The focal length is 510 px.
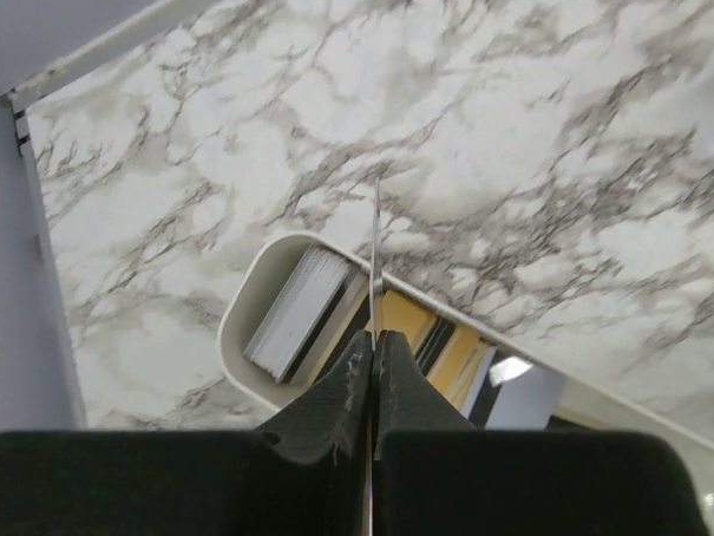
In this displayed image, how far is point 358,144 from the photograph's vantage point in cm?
40.0

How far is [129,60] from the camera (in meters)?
0.491

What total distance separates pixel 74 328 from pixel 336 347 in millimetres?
247

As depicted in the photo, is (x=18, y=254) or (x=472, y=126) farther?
(x=18, y=254)

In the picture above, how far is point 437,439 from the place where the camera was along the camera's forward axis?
33 mm

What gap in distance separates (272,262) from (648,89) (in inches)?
11.09

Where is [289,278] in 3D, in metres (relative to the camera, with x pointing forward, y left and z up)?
(0.330, 0.042, -0.007)

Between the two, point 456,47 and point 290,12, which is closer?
point 456,47

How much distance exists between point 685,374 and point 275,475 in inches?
13.30

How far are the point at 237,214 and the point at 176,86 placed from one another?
0.140 m

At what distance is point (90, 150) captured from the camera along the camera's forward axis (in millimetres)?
485

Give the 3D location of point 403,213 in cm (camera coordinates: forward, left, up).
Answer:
(37.8, -3.5, 4.0)

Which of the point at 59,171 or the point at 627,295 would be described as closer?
the point at 627,295

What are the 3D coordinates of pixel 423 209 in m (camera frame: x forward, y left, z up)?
(0.373, -0.049, 0.043)

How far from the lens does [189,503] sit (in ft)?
0.104

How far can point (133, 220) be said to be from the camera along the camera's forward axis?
455 mm

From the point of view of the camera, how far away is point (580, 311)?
325 millimetres

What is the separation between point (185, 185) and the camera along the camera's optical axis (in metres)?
0.445

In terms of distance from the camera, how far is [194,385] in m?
0.407

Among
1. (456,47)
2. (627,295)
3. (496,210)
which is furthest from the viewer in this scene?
(456,47)

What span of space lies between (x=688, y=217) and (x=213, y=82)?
389 mm

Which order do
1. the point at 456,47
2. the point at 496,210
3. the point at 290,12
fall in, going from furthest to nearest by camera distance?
the point at 290,12
the point at 456,47
the point at 496,210

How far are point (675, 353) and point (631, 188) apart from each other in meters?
0.112
